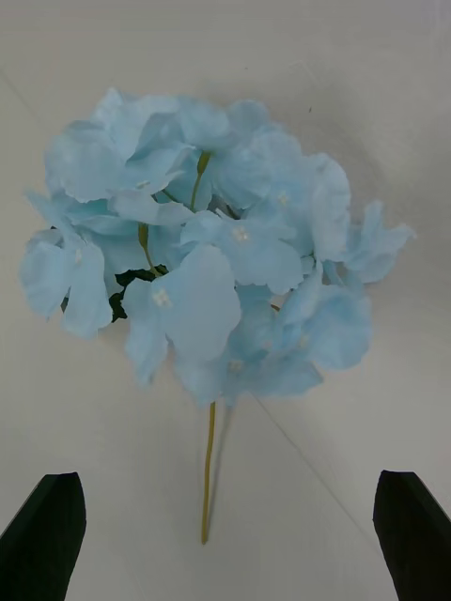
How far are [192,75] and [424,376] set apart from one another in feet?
0.657

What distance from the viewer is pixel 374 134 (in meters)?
0.173

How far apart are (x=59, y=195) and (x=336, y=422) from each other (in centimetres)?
18.6

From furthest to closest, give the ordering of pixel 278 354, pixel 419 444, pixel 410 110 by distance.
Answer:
pixel 419 444 > pixel 410 110 > pixel 278 354

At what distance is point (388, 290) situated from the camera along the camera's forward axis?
18.9cm

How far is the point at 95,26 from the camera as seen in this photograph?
0.202 metres

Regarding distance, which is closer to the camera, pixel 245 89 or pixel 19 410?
pixel 245 89

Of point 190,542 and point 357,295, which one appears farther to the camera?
point 190,542

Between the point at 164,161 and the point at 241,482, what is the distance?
0.690ft

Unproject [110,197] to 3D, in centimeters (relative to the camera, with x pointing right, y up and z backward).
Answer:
(-3.6, 3.4, -12.2)

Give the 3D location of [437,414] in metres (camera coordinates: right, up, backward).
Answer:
(0.116, -0.061, -0.196)

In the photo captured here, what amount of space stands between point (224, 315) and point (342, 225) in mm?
60

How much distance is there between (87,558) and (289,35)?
41.4cm

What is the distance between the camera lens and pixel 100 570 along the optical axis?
1.055 ft

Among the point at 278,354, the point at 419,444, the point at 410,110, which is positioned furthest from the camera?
the point at 419,444

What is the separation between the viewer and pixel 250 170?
0.488ft

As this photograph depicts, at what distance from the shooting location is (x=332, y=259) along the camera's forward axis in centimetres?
13.7

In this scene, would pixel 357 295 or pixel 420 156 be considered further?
pixel 420 156

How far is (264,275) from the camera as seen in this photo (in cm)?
12.2

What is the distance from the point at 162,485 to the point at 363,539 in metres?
0.140

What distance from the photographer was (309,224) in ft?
0.458

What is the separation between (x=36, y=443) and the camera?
306 millimetres

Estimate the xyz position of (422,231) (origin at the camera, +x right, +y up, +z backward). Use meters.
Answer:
(0.097, 0.034, -0.177)
